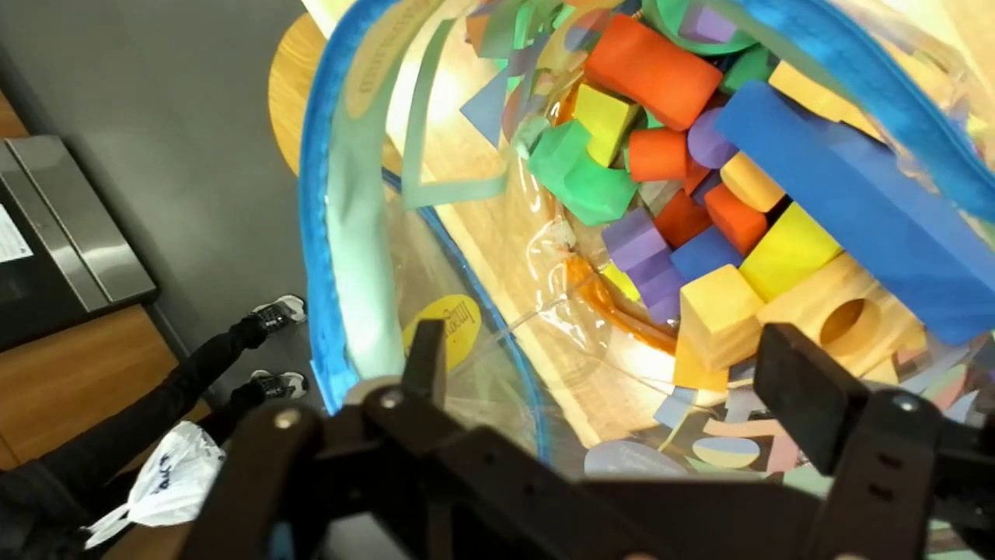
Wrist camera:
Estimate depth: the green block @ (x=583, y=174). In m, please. ~0.434 meters
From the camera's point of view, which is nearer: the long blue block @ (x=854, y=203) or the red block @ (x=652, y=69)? the long blue block
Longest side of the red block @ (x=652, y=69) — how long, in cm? ~7.6 centimeters
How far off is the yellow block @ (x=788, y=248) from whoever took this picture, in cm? ~33.7 centimeters
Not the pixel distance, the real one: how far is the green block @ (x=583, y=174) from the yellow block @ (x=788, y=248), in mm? ~157 millimeters
